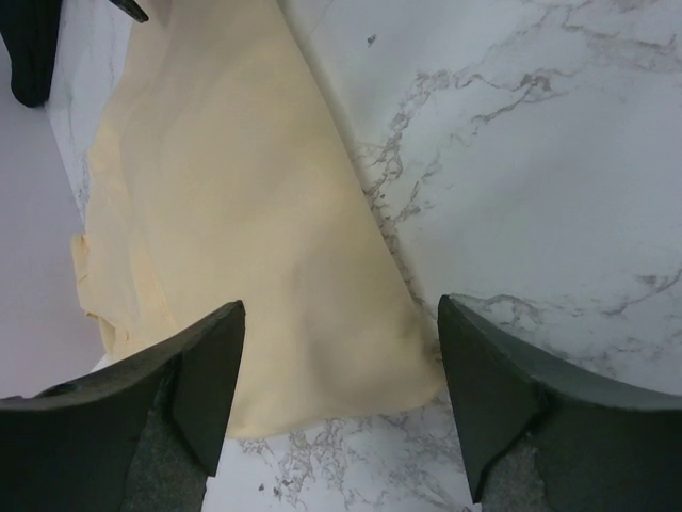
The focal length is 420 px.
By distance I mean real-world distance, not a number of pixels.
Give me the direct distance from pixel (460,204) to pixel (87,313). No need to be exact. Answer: 46 cm
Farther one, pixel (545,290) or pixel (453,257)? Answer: Pixel (453,257)
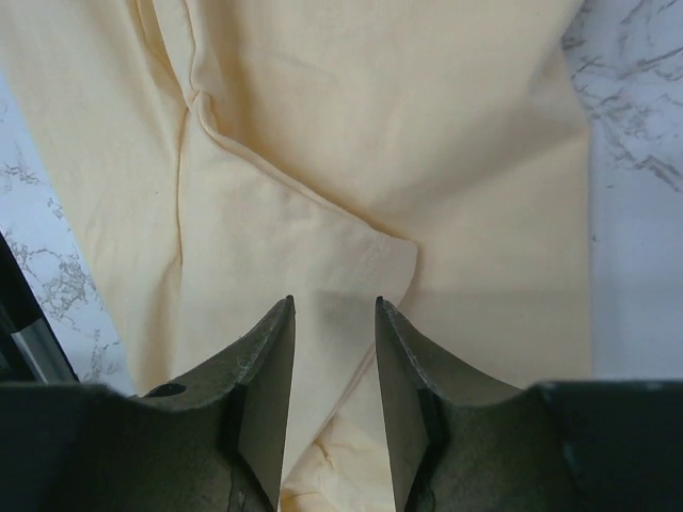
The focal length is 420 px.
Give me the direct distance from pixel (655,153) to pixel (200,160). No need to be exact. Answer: 16 cm
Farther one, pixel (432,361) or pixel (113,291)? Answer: Pixel (113,291)
